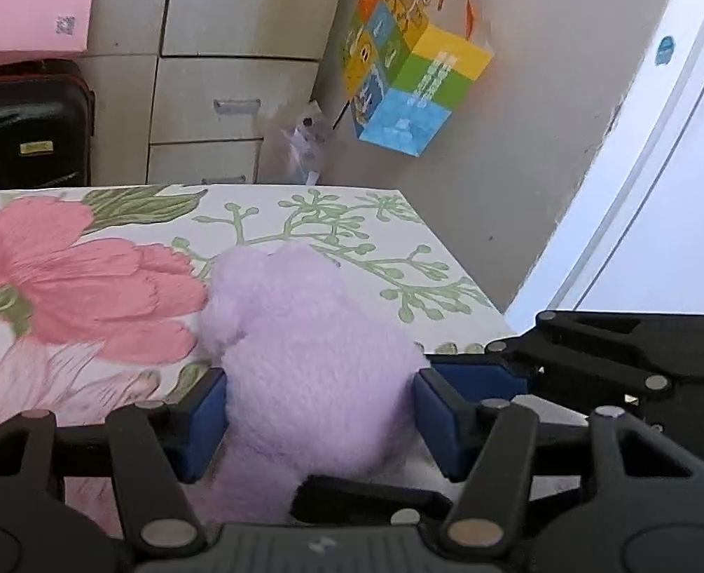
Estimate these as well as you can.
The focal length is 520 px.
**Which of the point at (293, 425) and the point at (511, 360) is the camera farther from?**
the point at (511, 360)

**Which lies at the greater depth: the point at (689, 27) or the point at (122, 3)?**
the point at (122, 3)

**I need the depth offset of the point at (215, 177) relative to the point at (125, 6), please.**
36.2 centimeters

